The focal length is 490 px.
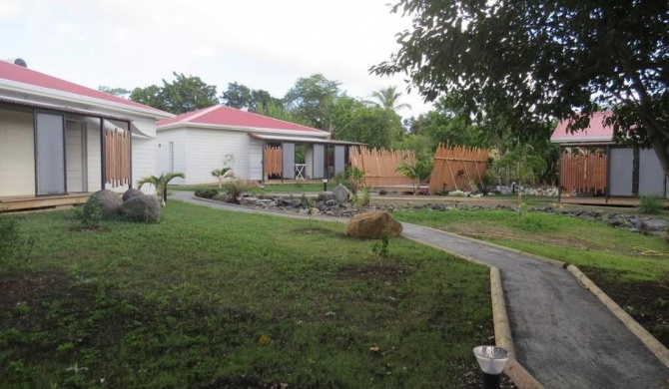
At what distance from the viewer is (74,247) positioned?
707 cm

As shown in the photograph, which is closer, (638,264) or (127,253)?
(127,253)

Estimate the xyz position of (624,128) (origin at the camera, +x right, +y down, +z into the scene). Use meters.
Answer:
(3.86, -0.88, 6.55)

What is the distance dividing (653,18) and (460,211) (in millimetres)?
10002

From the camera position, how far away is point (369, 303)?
5.08 metres

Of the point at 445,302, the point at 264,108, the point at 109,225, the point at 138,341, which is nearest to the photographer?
the point at 138,341

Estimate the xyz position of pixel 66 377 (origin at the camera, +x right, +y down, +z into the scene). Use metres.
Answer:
(-1.78, 1.22, 3.27)

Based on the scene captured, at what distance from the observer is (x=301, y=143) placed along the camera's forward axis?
2884 centimetres

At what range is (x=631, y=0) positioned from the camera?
13.3ft

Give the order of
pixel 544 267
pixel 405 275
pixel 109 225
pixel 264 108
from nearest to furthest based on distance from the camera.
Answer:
pixel 405 275, pixel 544 267, pixel 109 225, pixel 264 108

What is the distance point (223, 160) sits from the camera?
2691cm

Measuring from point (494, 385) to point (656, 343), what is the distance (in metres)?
2.46

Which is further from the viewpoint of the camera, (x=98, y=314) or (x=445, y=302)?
(x=445, y=302)

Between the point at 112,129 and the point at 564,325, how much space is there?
13282mm

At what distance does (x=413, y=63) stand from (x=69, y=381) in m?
4.29

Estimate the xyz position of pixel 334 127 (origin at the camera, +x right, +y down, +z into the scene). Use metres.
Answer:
(-0.04, -5.65, 41.31)

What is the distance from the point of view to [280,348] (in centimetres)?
386

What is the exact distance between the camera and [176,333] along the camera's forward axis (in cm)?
404

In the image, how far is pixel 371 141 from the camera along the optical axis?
116ft

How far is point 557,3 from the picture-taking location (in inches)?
185

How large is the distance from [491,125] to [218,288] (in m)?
3.72

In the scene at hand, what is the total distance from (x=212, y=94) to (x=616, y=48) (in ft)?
143

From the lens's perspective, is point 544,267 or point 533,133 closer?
point 533,133
